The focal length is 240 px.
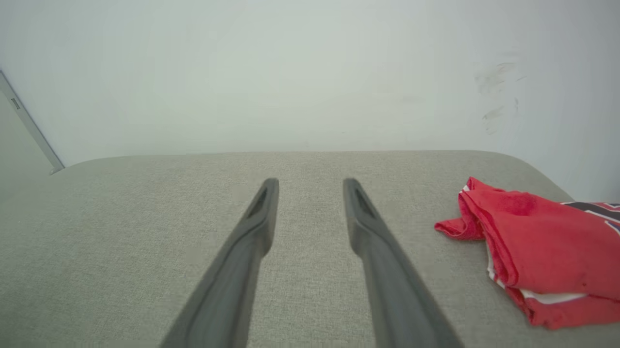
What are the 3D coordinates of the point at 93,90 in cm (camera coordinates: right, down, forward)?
(-67.2, -24.9, 70.8)

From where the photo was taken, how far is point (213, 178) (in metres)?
0.445

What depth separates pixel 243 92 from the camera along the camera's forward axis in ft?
2.113

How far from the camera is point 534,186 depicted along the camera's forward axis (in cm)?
36.6

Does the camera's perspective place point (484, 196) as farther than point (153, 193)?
No

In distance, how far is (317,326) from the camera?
21.4cm

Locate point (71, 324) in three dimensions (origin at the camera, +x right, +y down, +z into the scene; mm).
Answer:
(-247, 161, 228)

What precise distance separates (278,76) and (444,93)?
42.0 cm

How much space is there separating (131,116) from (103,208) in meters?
0.474

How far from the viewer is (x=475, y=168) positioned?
41.6 centimetres

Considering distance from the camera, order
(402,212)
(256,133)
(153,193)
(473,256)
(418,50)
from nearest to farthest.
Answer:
(473,256), (402,212), (153,193), (418,50), (256,133)

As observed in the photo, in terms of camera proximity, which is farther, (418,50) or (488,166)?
(418,50)

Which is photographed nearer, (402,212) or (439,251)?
(439,251)

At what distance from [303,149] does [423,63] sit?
376 millimetres

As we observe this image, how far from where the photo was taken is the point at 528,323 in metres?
0.202

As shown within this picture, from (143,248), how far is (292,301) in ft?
0.710

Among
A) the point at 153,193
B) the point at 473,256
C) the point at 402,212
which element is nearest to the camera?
the point at 473,256

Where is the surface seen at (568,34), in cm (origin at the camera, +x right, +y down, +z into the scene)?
(56.9, -29.8, 48.1)

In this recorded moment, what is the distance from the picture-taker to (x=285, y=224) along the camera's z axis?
32.0 cm

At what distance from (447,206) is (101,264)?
46.5 centimetres

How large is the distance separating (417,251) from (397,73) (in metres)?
0.458

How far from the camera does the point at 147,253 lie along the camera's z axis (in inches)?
11.67

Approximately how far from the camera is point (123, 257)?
0.295 m
